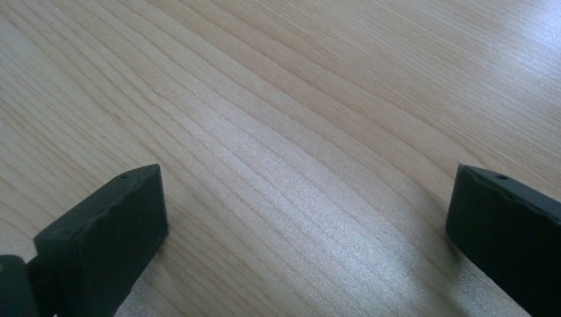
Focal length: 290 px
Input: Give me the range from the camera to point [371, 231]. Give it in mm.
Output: 97 millimeters.
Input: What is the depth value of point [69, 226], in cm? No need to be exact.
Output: 5 centimeters.
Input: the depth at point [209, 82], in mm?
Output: 124 millimeters.
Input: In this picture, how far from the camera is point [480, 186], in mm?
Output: 72 millimeters.
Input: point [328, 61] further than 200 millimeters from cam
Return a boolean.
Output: False
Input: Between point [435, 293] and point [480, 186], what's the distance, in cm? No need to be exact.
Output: 4 centimeters.
